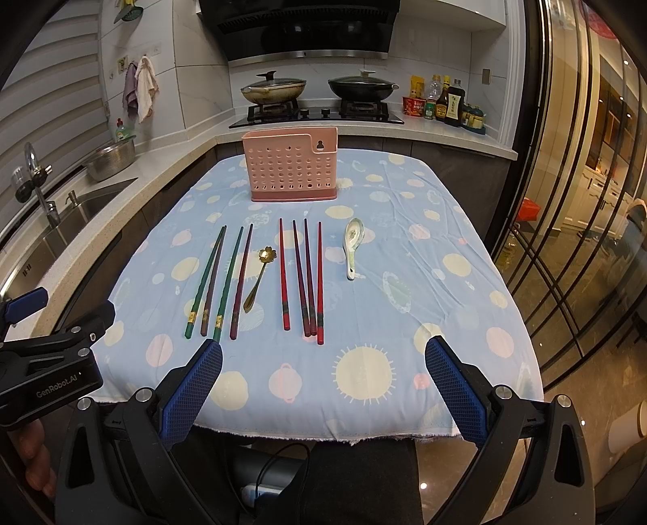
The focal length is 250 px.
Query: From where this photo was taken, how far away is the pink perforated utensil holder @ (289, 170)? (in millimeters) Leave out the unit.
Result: 461
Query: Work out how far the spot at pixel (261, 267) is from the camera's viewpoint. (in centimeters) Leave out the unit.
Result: 36.9
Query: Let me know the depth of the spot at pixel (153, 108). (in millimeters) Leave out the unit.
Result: 720
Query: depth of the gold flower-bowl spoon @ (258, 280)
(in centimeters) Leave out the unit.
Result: 34.9
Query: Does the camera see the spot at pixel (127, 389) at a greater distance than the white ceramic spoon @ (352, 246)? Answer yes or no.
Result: no
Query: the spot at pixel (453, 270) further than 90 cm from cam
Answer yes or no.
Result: no
